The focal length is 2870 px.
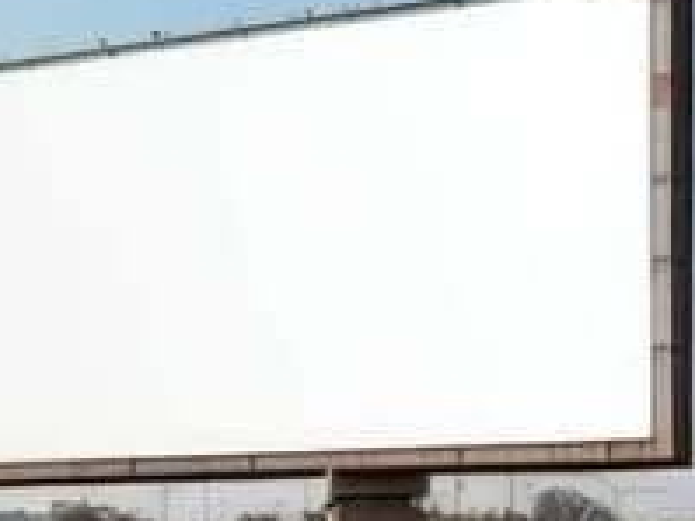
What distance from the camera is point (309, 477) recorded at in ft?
144

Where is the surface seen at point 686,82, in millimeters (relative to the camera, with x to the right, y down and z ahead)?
(4542, -2395, 39038)

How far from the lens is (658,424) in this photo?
1538 inches

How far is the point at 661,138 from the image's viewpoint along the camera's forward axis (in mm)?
38881

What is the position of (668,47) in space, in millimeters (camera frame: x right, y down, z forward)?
(4279, -2846, 38770)

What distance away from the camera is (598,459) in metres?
39.8

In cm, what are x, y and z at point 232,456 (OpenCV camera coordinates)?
(-178, 302, 4419)

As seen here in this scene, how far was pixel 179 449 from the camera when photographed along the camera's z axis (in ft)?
147

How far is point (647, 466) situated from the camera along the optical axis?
39753 mm

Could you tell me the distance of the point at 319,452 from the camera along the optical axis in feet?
141

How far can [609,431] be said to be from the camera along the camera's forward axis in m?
39.6

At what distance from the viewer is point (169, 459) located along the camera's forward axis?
4490 cm

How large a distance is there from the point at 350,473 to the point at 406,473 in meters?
0.87
